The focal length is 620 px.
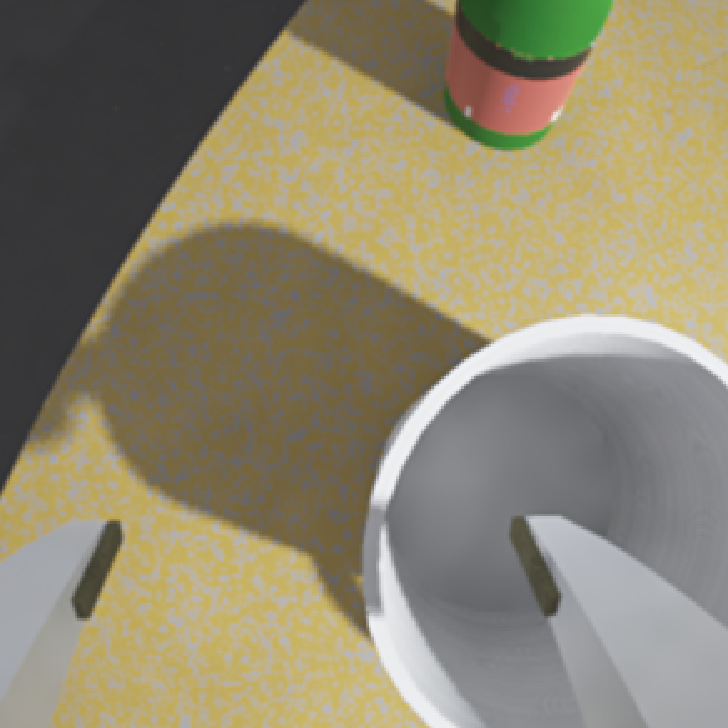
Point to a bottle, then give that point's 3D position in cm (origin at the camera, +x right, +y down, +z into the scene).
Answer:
(529, 3), at (4.5, -9.5, 14.2)

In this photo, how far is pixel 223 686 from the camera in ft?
0.694

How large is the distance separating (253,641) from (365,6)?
0.261 metres

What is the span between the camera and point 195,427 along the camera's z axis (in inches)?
8.72

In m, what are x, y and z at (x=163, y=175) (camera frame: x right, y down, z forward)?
(-0.365, -0.361, 1.089)

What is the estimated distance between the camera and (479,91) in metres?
0.192

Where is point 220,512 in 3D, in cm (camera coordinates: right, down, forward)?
(-5.2, 5.4, 21.8)

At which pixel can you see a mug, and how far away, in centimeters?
[592, 464], 21.1 centimeters

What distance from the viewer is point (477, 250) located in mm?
224

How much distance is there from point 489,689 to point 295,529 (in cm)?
10.1

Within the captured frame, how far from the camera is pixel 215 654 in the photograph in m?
0.213

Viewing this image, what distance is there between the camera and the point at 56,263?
1084 mm

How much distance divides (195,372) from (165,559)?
0.236ft

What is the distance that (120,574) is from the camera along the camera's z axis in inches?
8.56

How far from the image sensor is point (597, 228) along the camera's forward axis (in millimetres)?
223
